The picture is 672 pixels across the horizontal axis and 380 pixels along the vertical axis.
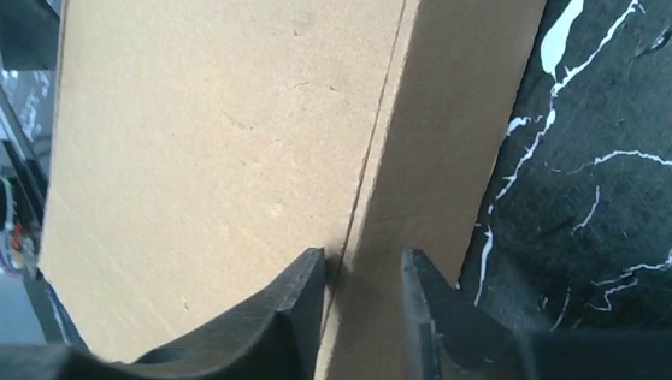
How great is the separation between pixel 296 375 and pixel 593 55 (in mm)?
127

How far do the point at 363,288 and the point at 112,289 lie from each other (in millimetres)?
171

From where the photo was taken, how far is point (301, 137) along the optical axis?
16.0 cm

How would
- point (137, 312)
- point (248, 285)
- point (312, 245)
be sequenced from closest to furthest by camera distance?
point (312, 245), point (248, 285), point (137, 312)

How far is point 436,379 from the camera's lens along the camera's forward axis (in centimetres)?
5.8

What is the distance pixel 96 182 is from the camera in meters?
0.285

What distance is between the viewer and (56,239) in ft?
1.110

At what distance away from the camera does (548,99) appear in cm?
16.4

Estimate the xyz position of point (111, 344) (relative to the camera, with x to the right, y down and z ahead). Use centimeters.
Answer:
(-11.3, 7.9, 27.6)

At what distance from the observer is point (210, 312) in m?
0.204

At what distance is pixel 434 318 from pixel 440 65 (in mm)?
76

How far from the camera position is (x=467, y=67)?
0.147 m

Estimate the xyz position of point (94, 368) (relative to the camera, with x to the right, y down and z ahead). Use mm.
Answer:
(-17, 13, 38)

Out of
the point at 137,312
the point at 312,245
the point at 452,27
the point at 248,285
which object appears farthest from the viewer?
the point at 137,312

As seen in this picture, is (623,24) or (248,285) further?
(248,285)

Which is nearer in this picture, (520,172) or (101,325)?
(520,172)

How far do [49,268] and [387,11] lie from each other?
303 mm

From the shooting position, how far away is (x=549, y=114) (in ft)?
0.536

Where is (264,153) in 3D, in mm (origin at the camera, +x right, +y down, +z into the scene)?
(-23, -12, 175)

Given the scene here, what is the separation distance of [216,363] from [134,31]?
0.708ft

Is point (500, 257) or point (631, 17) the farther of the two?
point (500, 257)

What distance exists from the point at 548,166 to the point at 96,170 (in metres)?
0.227

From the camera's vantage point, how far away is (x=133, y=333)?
256 millimetres
